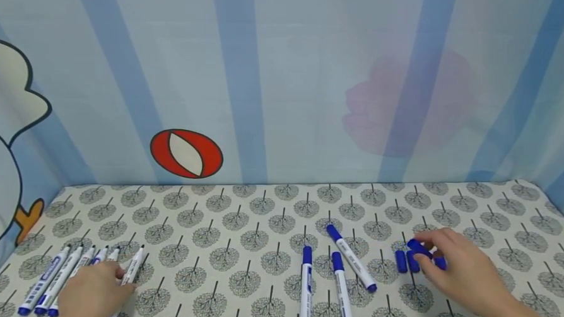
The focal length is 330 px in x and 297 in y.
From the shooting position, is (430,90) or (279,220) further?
(279,220)

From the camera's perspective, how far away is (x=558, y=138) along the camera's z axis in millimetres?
598

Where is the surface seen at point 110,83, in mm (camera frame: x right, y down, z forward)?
(-280, -136, 544)

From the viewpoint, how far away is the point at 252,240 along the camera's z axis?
0.575 metres

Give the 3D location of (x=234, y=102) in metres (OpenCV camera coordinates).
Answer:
(-0.081, -0.106, 0.564)

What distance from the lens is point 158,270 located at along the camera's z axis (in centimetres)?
52.8

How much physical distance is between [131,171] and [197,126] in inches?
7.98

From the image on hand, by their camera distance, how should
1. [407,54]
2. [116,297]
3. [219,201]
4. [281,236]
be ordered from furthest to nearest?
[219,201] → [281,236] → [407,54] → [116,297]

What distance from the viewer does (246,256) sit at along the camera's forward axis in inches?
21.57

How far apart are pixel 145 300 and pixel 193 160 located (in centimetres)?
28.8

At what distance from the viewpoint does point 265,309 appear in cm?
47.2

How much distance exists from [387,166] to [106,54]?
0.544 metres

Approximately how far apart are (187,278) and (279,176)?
282mm

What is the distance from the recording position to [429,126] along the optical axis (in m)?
0.596

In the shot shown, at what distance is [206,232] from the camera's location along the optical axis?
0.590 metres

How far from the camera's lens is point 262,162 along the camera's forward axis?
66.1 cm

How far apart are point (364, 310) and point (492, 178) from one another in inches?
17.17

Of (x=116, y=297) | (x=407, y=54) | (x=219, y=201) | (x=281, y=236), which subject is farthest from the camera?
(x=219, y=201)

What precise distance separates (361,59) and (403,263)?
1.210 feet

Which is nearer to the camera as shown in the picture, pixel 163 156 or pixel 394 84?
pixel 394 84

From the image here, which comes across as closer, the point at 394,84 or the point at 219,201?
the point at 394,84

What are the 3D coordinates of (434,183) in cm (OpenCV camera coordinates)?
(32.4, 5.9, 68.8)

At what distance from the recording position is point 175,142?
0.631m
